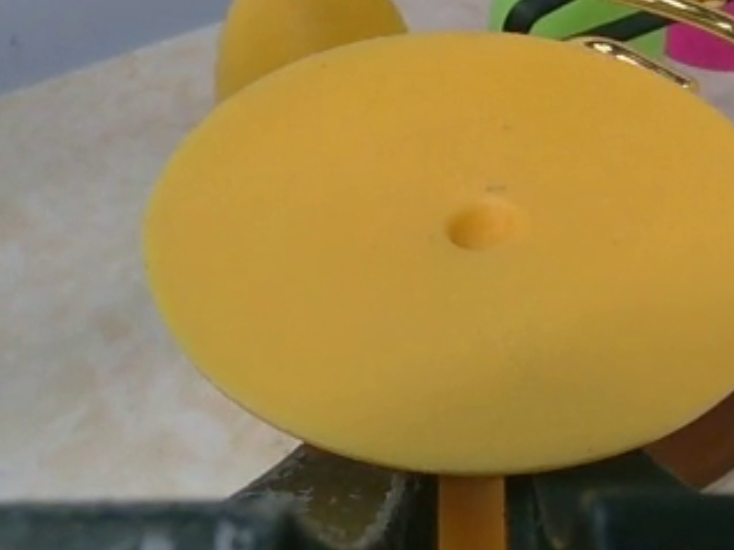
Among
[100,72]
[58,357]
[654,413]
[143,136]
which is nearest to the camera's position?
[654,413]

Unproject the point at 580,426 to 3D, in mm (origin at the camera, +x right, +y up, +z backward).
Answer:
(20, -14, -84)

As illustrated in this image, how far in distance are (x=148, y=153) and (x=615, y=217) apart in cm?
52.7

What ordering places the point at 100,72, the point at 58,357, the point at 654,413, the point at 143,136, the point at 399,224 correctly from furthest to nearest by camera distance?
the point at 100,72 → the point at 143,136 → the point at 58,357 → the point at 399,224 → the point at 654,413

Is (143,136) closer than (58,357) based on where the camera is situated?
No

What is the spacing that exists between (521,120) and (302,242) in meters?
0.035

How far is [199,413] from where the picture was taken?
0.449m

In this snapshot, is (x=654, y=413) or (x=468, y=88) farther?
(x=468, y=88)

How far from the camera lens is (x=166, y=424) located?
0.446 m

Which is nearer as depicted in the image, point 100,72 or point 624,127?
point 624,127

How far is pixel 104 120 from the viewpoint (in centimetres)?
62.7

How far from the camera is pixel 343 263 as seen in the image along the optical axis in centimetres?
10.1

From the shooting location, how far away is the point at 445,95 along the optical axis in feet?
0.397

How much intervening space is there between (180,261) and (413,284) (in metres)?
0.025

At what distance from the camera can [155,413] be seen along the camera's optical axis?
45.3 centimetres

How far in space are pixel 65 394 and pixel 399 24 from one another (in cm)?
26.3

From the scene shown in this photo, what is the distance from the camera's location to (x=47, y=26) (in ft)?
2.350

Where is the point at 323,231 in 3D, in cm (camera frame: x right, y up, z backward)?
(-0.5, 0.5, -10.4)

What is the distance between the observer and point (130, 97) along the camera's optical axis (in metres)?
0.645

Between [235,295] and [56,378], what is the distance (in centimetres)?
40.4

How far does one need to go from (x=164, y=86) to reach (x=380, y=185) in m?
0.571

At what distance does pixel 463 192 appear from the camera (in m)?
0.108

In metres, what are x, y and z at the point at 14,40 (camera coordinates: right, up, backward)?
(-0.262, 0.178, -0.711)
